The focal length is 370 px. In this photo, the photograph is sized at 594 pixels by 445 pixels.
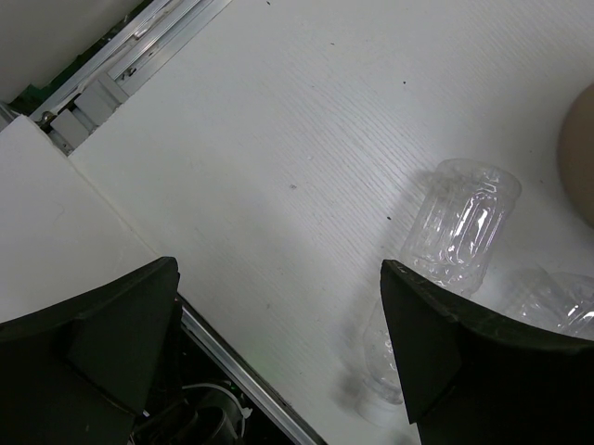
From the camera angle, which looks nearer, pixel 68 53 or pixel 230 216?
pixel 230 216

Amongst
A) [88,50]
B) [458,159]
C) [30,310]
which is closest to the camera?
[458,159]

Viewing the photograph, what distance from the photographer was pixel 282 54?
12.47 inches

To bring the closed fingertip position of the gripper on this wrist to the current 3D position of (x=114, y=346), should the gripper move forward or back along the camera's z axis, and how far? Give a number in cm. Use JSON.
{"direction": "back", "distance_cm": 5.2}

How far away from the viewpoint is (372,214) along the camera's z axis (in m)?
0.315

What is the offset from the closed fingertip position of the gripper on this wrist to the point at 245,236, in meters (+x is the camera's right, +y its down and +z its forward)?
(-0.033, -0.007, 0.165)

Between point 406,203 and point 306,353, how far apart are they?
156 millimetres

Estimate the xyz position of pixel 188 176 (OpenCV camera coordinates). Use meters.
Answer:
(-0.087, -0.043, 0.315)

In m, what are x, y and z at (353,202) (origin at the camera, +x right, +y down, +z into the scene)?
(0.055, -0.020, 0.315)

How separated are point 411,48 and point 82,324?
33.3 cm

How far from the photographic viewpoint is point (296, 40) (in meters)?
0.317

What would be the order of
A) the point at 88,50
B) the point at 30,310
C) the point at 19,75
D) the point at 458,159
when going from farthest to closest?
the point at 88,50 → the point at 19,75 → the point at 30,310 → the point at 458,159

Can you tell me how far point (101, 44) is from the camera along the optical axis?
1.199 ft

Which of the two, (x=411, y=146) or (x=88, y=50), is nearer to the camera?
(x=411, y=146)

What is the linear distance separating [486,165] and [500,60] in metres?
0.125

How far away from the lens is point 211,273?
31.4cm

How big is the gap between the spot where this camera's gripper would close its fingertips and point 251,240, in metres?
0.167

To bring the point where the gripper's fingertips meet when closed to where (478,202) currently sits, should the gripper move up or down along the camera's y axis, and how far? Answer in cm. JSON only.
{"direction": "up", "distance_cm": 3.4}

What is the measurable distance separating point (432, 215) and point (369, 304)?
0.305 ft

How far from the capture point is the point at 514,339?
2.69 inches

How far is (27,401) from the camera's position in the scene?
6.6 centimetres

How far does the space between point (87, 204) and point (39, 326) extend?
26.4 cm

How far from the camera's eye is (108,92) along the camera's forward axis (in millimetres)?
331

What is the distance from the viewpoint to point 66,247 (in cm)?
30.7

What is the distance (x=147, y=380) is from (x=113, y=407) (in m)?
0.023

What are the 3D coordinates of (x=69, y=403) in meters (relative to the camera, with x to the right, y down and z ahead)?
(-0.048, 0.038, 0.078)

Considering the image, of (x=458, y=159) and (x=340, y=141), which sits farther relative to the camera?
(x=340, y=141)
